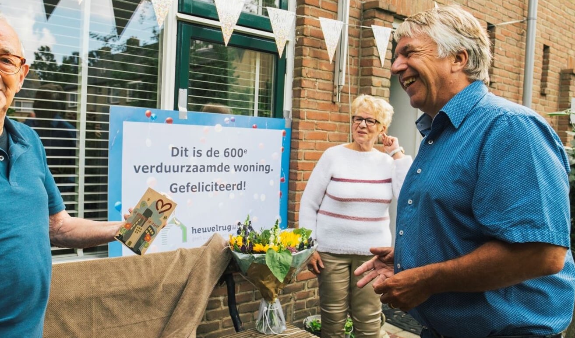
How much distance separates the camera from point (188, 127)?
11.1 feet

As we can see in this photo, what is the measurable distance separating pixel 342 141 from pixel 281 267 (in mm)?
1704

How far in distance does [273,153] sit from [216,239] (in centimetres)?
97

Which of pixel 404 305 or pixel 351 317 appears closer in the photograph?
pixel 404 305

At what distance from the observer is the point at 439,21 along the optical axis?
1.70 metres

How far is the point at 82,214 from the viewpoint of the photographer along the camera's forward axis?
298 centimetres

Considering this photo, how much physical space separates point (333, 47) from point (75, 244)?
2.53 metres

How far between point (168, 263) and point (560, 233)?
219cm

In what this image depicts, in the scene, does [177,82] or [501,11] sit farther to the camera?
[501,11]

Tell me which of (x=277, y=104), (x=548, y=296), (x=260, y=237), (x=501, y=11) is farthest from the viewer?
(x=501, y=11)

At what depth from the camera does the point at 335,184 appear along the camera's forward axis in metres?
3.41

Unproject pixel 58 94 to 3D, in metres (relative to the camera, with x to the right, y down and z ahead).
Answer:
(-1.35, -0.44, 2.86)

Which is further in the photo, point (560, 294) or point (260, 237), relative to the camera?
point (260, 237)

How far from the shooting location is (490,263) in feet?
4.73

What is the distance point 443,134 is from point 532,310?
59 centimetres

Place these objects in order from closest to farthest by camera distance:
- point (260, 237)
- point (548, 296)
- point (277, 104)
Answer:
point (548, 296) → point (260, 237) → point (277, 104)

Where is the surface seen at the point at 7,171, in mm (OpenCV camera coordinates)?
(-926, 8, 1592)

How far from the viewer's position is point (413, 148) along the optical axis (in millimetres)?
5585

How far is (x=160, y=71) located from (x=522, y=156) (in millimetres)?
2482

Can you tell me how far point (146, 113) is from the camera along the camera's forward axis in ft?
10.3

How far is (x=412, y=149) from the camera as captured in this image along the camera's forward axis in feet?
18.4

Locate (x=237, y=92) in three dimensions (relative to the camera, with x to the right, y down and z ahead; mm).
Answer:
(-384, -577, 3796)

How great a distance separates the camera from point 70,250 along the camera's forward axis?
2.98 m
